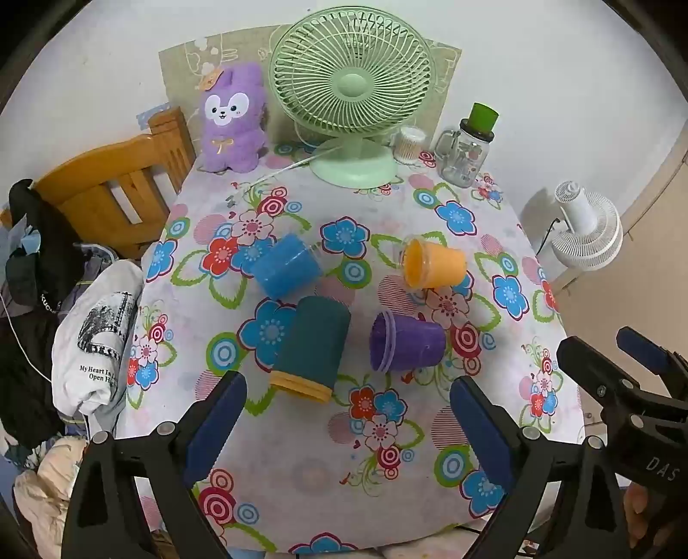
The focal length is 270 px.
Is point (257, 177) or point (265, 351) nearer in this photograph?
point (265, 351)

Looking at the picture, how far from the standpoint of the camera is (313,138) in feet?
1.668

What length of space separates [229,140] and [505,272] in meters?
0.550

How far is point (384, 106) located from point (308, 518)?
50.9 centimetres

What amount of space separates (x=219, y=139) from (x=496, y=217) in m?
0.568

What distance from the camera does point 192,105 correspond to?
36.8cm

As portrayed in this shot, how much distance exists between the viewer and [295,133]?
19.45 inches

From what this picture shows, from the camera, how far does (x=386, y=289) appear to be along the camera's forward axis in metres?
0.361

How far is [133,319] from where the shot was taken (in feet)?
1.436

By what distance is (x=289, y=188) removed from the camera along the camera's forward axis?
43.9 cm

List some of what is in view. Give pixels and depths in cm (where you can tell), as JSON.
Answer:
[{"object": "dark teal cup", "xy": [312, 344], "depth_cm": 26.3}, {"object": "blue cup", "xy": [287, 267], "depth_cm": 29.9}, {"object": "orange cup", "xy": [434, 263], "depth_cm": 31.4}, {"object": "green lid", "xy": [483, 118], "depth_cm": 35.1}, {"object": "wooden chair", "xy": [116, 181]}, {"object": "purple plush toy", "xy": [232, 118], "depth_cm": 35.8}]

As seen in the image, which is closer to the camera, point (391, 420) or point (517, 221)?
point (391, 420)

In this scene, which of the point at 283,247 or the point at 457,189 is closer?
the point at 283,247

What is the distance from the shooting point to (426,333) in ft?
0.893

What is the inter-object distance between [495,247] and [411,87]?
12.34 inches

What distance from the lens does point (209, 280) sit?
1.122 feet

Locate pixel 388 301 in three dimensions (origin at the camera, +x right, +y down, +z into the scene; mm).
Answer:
(57, 2, 352)

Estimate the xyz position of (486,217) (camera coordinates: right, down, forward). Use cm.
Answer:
(28.2, -16.6, 46.0)
